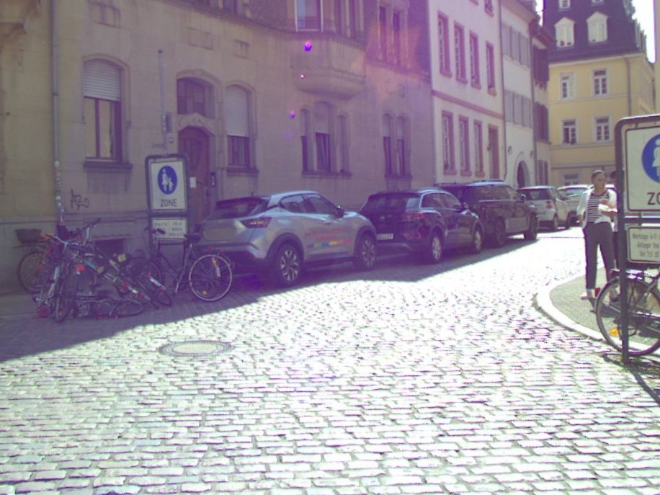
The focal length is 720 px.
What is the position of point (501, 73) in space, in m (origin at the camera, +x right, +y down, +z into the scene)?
(7.93, -7.91, 33.72)

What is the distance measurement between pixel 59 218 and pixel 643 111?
141 feet

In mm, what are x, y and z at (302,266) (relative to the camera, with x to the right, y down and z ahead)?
(-465, 302, 11822)

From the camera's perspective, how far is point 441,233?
15433mm

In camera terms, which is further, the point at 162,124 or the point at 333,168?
the point at 333,168

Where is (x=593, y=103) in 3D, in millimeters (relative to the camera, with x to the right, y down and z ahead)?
(16222, -8710, 45482)

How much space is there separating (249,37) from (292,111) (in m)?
2.30

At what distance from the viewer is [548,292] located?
36.8 feet

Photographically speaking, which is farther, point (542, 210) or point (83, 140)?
point (542, 210)

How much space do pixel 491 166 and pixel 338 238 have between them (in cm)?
2129

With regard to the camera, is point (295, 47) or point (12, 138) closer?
point (12, 138)

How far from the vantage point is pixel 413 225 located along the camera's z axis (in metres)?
14.5

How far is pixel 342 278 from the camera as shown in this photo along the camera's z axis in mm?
13257

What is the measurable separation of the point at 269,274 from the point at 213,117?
5522mm

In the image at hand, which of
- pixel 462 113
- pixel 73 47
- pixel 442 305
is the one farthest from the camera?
pixel 462 113

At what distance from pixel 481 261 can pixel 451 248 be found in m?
0.84

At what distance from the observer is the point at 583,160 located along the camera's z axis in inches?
1812

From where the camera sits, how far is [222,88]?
51.0 ft

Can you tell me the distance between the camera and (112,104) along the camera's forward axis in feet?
43.6

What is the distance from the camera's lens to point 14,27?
10.6m

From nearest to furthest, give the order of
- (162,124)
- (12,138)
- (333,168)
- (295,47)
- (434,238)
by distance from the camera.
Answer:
1. (12,138)
2. (162,124)
3. (434,238)
4. (295,47)
5. (333,168)

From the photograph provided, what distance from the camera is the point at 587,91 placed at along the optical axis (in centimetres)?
4559

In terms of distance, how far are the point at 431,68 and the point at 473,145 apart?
514 centimetres
